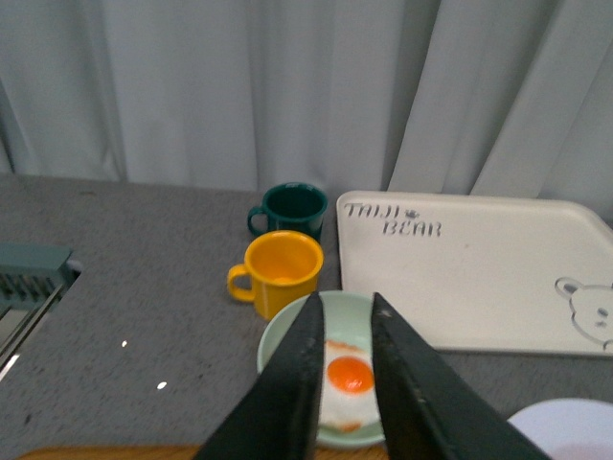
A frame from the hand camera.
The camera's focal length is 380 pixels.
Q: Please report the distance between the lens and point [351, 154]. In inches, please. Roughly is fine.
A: 21 inches
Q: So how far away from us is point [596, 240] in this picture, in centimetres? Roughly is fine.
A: 54 centimetres
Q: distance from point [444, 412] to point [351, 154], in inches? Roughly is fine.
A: 20 inches
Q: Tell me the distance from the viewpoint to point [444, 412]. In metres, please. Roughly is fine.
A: 0.06 metres
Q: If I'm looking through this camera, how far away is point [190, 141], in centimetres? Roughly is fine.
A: 55 centimetres
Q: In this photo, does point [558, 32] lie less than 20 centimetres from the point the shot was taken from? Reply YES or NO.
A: NO
